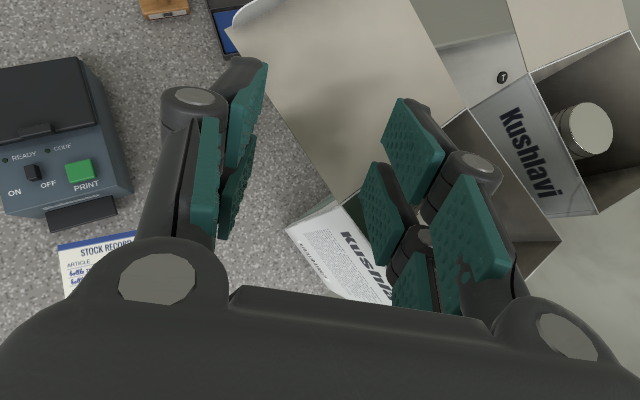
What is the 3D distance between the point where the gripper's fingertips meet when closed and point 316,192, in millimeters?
350

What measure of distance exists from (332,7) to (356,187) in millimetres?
99

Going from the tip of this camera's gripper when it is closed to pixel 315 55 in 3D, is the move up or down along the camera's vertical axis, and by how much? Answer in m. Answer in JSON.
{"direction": "up", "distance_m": 0.061}

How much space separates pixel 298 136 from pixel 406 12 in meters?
0.101

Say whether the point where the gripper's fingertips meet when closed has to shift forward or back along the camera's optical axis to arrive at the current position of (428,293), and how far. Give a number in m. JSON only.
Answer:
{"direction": "back", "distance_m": 0.037}

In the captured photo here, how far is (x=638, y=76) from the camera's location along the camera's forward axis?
25.5cm

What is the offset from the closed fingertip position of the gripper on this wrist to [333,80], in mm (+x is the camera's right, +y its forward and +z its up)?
(7, 52, 49)

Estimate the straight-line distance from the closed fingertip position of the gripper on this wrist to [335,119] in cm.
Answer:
6.0

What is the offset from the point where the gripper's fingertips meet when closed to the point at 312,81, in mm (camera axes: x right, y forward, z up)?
(-4, 48, 47)

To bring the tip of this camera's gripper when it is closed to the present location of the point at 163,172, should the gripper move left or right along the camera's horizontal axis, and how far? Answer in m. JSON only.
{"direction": "left", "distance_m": 0.030}

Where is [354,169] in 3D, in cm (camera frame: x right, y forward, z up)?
(1.9, 18.5, 1.7)

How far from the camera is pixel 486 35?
451 millimetres

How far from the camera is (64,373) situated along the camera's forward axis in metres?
0.027

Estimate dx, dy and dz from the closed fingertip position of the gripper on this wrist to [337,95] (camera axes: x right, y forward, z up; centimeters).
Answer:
(1.0, 5.3, 4.1)

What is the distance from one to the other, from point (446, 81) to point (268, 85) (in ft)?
0.365

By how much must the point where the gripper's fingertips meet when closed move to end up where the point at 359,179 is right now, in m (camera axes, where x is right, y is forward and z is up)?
(0.022, 0.058, -0.005)

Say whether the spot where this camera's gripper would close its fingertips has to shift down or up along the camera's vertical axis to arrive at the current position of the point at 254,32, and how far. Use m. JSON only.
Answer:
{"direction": "up", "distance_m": 0.068}

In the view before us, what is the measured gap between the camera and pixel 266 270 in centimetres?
44.9

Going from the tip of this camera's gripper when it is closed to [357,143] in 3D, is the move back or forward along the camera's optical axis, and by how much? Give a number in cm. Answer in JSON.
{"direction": "forward", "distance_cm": 5.7}

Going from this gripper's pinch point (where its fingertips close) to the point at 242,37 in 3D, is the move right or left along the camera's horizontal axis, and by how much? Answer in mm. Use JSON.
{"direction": "left", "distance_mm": 39}
